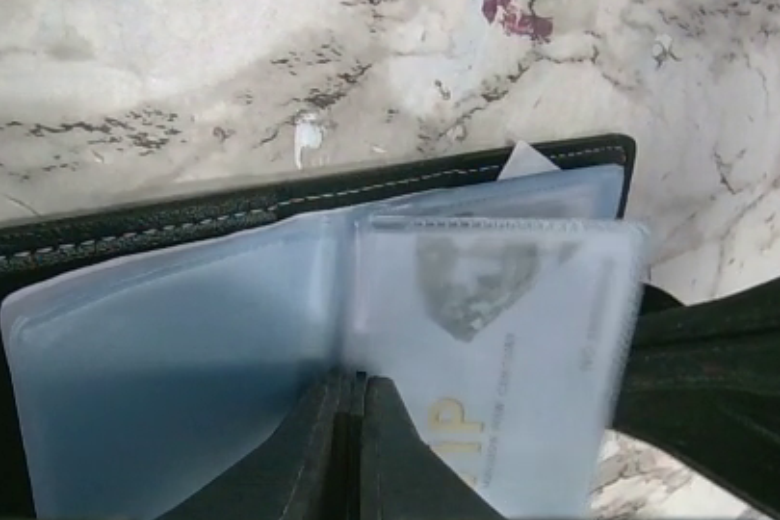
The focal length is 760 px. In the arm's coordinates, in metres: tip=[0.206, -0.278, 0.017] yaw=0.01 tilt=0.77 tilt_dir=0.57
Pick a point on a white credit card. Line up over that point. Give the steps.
White credit card: at (499, 320)
Where the gripper would land: (332, 376)
Error right in the image ~ 0.025 m
Error up in the image ~ 0.013 m
Image right, in the arm's axes = (cos(yaw), sin(yaw)) = (cos(0.01), sin(0.01)) = (1.000, 0.010)
Image up, in the arm's axes = (-sin(yaw), cos(yaw)) = (-0.010, 1.000)
Move = error right * image right + error up * image up = 0.025 * (1.000, 0.010) + 0.013 * (-0.010, 1.000) = (0.025, 0.013) m
New position = tip + move = (0.206, -0.278) + (0.025, 0.013) = (0.231, -0.265) m
Length of the move = sqrt(0.025**2 + 0.013**2) = 0.028 m
Lined up to begin with (within 0.02 m)? 0.028 >= 0.02, so no
